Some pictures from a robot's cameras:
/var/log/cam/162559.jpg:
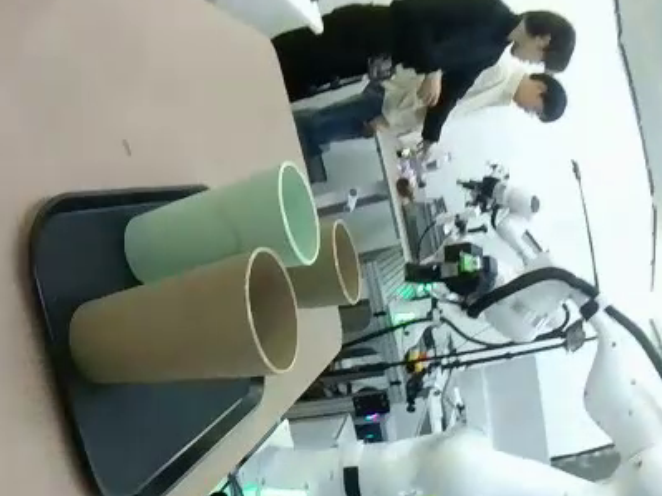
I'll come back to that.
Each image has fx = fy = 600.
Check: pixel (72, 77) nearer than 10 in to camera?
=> no
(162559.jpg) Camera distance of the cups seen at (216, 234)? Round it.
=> In camera coordinates, the cups seen at (216, 234) have a depth of 18 in.
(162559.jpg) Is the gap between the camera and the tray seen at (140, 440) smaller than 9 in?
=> no
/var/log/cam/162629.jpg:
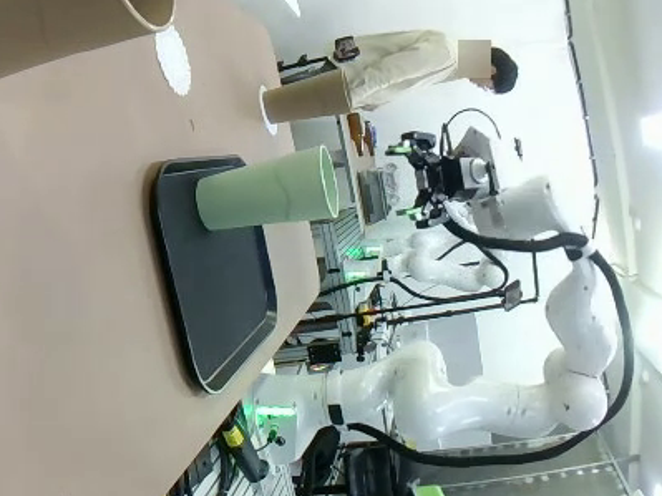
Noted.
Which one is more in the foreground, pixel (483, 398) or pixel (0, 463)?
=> Comparing pixel (483, 398) with pixel (0, 463), the nearer to the camera is pixel (0, 463).
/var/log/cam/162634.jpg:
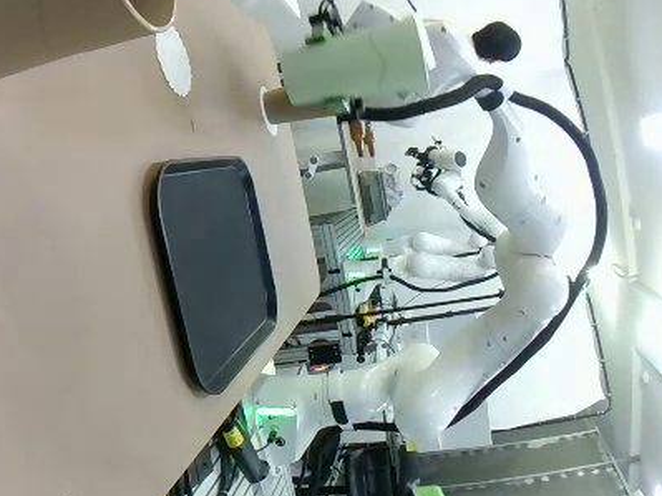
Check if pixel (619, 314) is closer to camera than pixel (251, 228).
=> no
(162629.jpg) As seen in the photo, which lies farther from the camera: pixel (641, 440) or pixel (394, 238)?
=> Between pixel (641, 440) and pixel (394, 238), the one lying at greater depth is pixel (641, 440).
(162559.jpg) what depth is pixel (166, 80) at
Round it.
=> The z-distance from the camera to pixel (166, 80) is 25 in.
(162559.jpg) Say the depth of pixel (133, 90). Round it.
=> The photo places pixel (133, 90) at a depth of 22 in.
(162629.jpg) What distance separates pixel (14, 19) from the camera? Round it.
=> The estimated depth of pixel (14, 19) from the camera is 10 in.
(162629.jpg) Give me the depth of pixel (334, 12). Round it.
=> Measured from the camera, pixel (334, 12) is 119 in away.
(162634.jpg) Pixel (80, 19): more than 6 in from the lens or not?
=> yes
